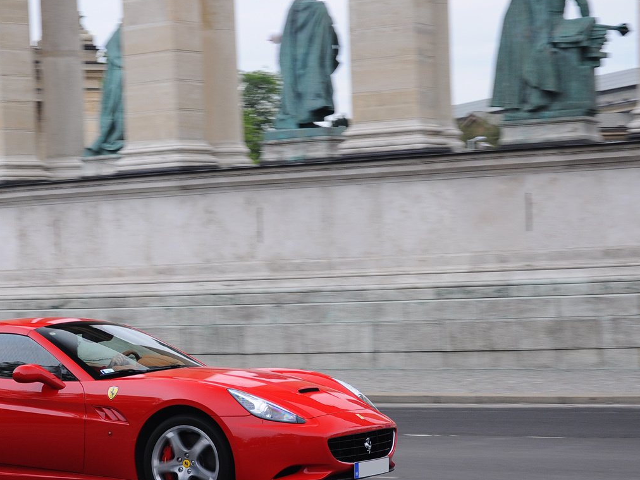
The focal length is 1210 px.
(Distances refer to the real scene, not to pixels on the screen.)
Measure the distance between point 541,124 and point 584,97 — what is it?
0.80 metres

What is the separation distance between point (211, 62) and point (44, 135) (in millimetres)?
5297

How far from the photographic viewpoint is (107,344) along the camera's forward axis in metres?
8.96

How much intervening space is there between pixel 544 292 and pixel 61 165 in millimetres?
12531

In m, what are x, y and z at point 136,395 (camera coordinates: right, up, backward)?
(-1.24, -1.06, -8.15)

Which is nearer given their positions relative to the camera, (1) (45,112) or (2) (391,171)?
(2) (391,171)

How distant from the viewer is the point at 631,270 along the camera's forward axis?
18393mm

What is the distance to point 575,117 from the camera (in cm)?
1950

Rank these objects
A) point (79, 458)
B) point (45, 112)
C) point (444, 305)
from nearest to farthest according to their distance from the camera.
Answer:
point (79, 458), point (444, 305), point (45, 112)

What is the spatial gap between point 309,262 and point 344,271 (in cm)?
68

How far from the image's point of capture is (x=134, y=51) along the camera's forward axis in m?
22.8

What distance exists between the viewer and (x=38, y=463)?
8.45 m

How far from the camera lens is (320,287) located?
20.1 meters

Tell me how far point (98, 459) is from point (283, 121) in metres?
14.8

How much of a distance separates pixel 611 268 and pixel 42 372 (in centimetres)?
1202

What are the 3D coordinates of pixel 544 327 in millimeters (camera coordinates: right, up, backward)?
(3365, -1323, -18374)

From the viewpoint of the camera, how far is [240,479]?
25.6 feet

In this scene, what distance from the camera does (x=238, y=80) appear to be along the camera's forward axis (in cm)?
2422

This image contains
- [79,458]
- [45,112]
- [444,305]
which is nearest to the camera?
[79,458]

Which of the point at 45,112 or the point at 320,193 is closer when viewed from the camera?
the point at 320,193

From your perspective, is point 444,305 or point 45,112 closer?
point 444,305

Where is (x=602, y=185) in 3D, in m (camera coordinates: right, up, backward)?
(4.31, 0.83, -18.76)

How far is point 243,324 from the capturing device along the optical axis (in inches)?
798
